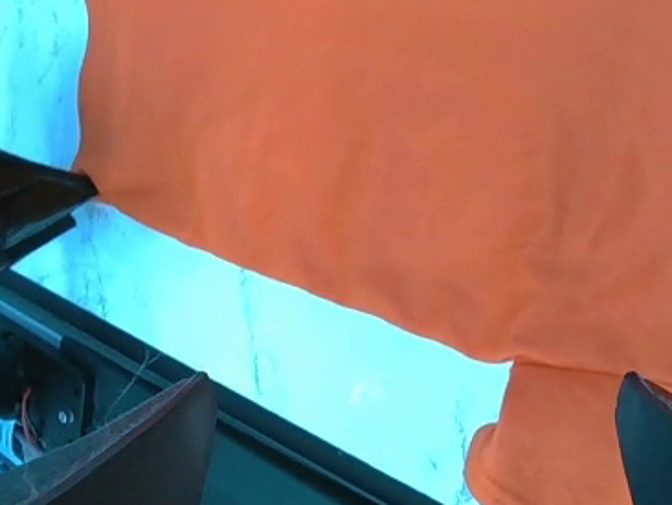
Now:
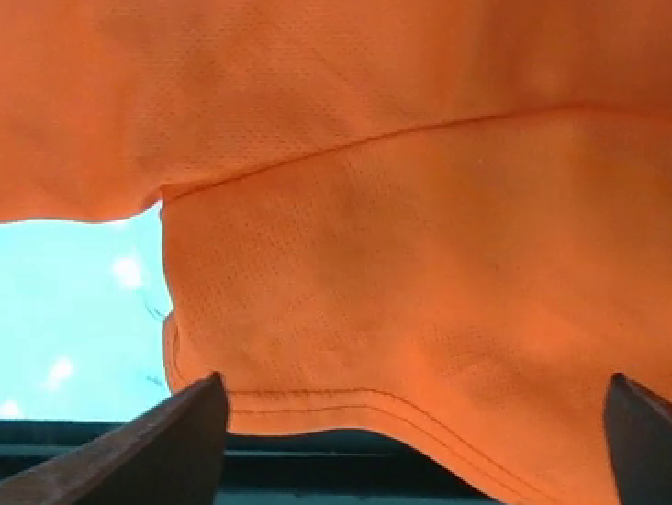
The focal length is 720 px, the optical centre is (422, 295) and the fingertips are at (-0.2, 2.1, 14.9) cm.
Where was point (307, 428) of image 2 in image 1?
out of view
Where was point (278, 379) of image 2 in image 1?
[530, 493]
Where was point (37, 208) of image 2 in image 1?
[442, 336]
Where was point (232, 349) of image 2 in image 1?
[515, 461]
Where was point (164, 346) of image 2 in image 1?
[474, 440]
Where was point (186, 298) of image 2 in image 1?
[506, 419]
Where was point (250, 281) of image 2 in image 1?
[545, 427]
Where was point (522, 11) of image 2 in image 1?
out of view
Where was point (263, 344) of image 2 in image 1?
[533, 467]
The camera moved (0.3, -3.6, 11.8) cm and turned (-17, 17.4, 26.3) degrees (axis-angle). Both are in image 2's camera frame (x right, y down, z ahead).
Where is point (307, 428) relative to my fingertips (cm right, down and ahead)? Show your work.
Same point in image 1: out of view, so can't triangulate
Estimated depth ≈ 21.3 cm
Right of the camera = (x - centre x) × depth / focal length = (307 - 422) × 21.3 / 720 = -3.4 cm
Down from the camera = (y - centre y) × depth / focal length = (428 - 295) × 21.3 / 720 = 3.9 cm
From the fingertips = (right, down, depth) - fingertips = (-3.4, 3.9, 21.3) - (-0.2, 2.1, 14.9) = (-3.2, 1.8, 6.4) cm
If I closed now, would that point be between the fingertips? no
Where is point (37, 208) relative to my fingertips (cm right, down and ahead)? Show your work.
Same point in image 1: (442, 336)
Lens distortion: small
Corrected for the turn = (442, 336) rotated by (17, -17.4, -26.3) degrees = (188, 161)
Shift in x = 188 - 37 = 151 px
Pixels from centre = 188 - 422 = -234 px
Depth = (focal length × move right - pixels from centre × move ahead) / shift = (720 × 0.3 - (-234) × 11.8) / 151 = (216 - (-2761.2)) / 151 = 2977.2 / 151 = 19.7 cm
Right of the camera = (x - centre x) × depth / focal length = (37 - 422) × 19.7 / 720 = -10.5 cm
Down from the camera = (y - centre y) × depth / focal length = (208 - 295) × 19.7 / 720 = -2.4 cm
From the fingertips = (right, down, depth) - fingertips = (-10.5, -2.4, 19.7) - (-0.2, 2.1, 14.9) = (-10.3, -4.5, 4.8) cm
If I closed now, would that point be between the fingertips? no
